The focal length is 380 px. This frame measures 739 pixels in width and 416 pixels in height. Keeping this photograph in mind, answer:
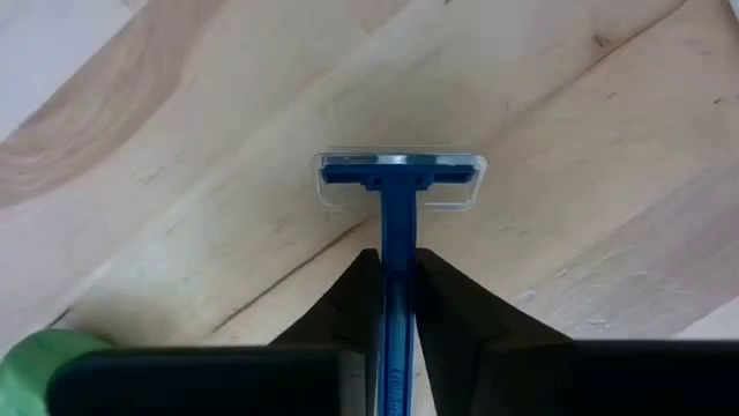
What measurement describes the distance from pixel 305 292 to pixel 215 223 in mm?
35

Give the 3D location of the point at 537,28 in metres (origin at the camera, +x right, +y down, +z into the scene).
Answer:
(0.047, -0.049, 0.102)

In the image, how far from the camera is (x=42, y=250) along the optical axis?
0.12m

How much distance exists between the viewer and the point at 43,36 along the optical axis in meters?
0.10

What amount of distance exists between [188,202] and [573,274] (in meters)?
0.12

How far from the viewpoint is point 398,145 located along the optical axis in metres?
0.11

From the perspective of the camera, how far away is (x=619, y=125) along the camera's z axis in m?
0.11

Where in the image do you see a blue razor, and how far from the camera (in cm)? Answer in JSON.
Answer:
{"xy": [396, 202], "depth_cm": 9.7}

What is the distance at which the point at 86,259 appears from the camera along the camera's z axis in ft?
0.38

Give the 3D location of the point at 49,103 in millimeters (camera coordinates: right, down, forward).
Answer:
(-90, -29, 105)

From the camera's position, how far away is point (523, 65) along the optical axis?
10.4 cm

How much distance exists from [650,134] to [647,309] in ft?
0.18

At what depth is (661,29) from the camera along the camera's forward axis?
0.335ft

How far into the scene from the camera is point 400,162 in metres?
0.10

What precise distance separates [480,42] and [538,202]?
49 mm
